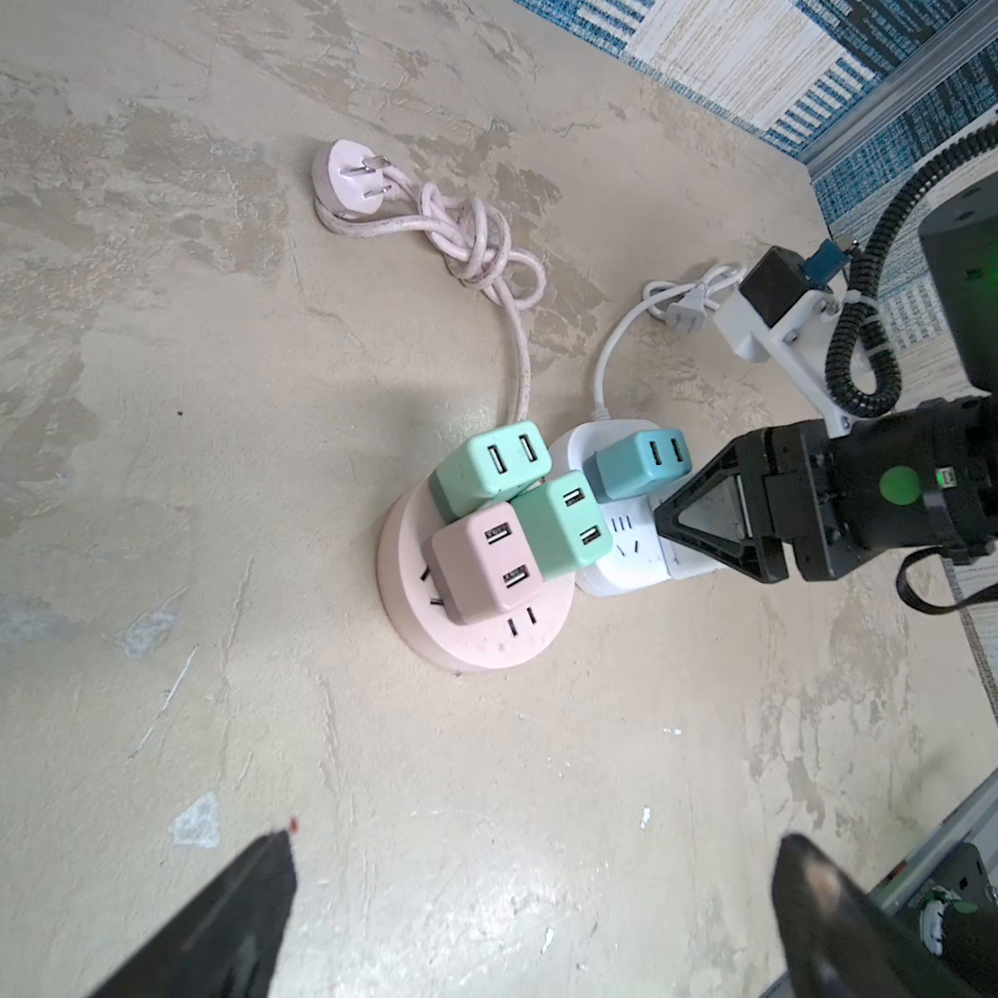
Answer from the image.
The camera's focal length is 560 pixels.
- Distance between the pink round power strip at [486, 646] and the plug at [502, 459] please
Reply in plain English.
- 8.4 centimeters or so.
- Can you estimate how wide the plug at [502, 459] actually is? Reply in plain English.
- Maybe 2.9 centimeters.
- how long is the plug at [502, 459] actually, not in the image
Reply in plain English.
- 5.5 centimeters or so.
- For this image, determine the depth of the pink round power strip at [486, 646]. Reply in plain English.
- Depth: 26.2 centimeters.
